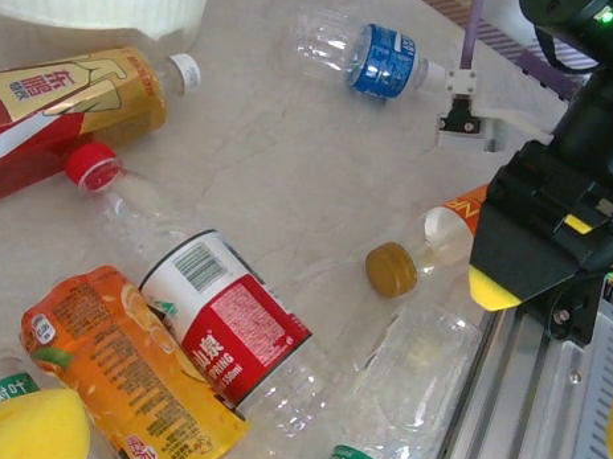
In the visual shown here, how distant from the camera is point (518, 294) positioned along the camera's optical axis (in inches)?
11.05

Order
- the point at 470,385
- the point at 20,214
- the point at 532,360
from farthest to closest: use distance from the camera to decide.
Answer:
1. the point at 532,360
2. the point at 470,385
3. the point at 20,214

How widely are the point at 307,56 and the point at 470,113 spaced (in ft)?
0.663

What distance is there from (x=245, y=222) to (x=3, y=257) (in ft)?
0.526

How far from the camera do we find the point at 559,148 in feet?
0.926

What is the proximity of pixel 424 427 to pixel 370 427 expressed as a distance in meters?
0.041

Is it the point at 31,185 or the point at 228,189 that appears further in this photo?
the point at 228,189

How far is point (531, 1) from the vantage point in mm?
246

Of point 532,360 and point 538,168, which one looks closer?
point 538,168

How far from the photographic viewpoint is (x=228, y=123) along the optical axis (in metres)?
0.451

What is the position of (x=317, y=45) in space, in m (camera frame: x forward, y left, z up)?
(0.467, -0.010, 0.166)

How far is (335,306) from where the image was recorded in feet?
1.283

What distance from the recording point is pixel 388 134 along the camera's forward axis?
505 mm

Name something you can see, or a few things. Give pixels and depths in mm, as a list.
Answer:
- flattened red-and-gold bottle [45, 114]: 327 mm
- blue-labelled bottle [383, 53]: 473 mm
- red-labelled bottle [224, 318]: 297 mm
- orange juice bottle [125, 389]: 266 mm

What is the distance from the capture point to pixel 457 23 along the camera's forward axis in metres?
0.727

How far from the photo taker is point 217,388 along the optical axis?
0.301 m

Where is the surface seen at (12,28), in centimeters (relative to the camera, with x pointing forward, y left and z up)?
(36.7, 20.2, 13.9)

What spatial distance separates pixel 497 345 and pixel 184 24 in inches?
14.53
